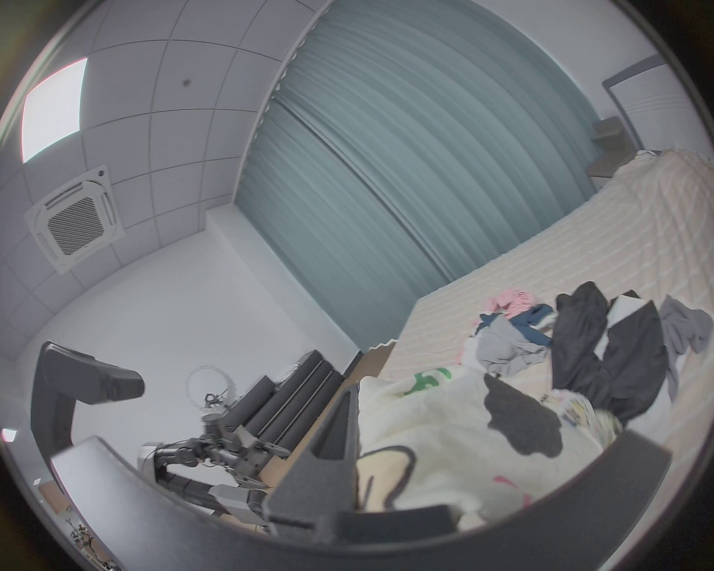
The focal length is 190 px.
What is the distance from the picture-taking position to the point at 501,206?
1081 mm

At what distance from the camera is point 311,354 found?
2.23 metres

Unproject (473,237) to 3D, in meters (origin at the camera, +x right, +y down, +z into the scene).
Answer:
(0.877, -0.367, 1.289)

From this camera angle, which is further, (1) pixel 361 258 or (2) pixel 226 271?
(2) pixel 226 271

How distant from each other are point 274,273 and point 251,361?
44.40 inches

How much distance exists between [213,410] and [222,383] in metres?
0.32

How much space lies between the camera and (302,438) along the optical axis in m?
1.66

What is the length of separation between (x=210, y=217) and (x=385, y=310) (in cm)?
259.5

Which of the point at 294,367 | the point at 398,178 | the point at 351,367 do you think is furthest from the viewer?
the point at 351,367

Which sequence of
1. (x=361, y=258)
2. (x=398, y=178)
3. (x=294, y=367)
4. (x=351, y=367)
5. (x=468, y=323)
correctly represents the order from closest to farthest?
(x=468, y=323) → (x=398, y=178) → (x=361, y=258) → (x=294, y=367) → (x=351, y=367)

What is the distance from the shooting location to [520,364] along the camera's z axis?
42.0 cm

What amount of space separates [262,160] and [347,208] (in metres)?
1.27

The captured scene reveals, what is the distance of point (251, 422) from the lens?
1474mm

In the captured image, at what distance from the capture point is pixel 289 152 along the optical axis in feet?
5.40

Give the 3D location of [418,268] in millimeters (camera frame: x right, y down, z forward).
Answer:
(544, -158, 1637)

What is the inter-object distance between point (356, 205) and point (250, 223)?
1741 mm

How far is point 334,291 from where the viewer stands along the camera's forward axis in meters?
2.28

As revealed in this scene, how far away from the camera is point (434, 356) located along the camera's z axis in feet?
2.62

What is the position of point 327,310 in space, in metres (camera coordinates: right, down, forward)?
(-0.382, 0.325, 2.513)

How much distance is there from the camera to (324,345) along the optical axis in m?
2.36

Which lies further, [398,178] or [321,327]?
[321,327]

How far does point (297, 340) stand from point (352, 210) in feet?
5.64
